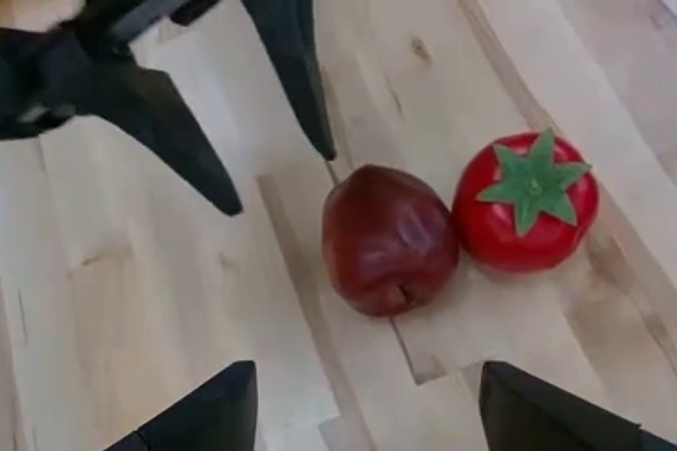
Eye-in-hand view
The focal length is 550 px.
The tomato at pixel (525, 207), relative to the gripper: left side or right side?
=> Right
What direction, left or right, puts the gripper in line with the apple at pixel (391, 245)?
=> Right
gripper pushed 70 millimeters where it points... still short of the apple at pixel (391, 245)? Write 1 for yes and 0 for no.
=> 1
What is the depth gap between the gripper fingertips and the tomato at pixel (525, 207), along the approach direction only in millimetres? Roughly is fine.
=> 148 millimeters
